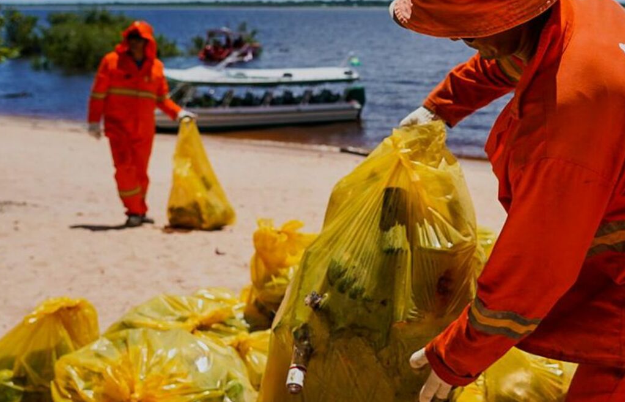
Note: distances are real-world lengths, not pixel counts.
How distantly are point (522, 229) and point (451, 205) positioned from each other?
779 mm

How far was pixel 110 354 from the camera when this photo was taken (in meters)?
2.63

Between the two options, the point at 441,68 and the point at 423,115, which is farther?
the point at 441,68

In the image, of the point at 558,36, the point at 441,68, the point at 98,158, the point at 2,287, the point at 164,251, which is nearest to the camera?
the point at 558,36

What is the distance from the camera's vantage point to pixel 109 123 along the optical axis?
611 cm

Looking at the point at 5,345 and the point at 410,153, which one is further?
the point at 5,345

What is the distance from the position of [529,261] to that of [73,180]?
27.7 feet

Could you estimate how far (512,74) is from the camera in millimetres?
1982

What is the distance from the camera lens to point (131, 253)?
5177 millimetres

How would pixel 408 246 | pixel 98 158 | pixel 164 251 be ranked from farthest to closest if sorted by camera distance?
pixel 98 158
pixel 164 251
pixel 408 246

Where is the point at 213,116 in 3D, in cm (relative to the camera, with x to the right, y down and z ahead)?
(-208, -177, 1689)

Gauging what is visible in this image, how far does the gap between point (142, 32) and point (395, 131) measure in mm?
4089

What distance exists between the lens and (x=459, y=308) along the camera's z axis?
6.90ft

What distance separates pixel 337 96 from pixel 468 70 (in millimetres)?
16434

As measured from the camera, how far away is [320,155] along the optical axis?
13.4 meters

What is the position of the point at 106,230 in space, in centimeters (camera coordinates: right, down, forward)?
(-154, 22, 607)

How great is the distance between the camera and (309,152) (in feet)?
46.1

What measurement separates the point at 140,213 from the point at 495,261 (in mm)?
5190

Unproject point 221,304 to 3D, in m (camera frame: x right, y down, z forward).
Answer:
(-0.37, 0.42, 3.32)

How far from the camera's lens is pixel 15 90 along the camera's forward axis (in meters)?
26.3

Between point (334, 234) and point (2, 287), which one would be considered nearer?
point (334, 234)

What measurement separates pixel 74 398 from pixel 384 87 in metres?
25.5

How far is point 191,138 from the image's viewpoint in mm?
5923
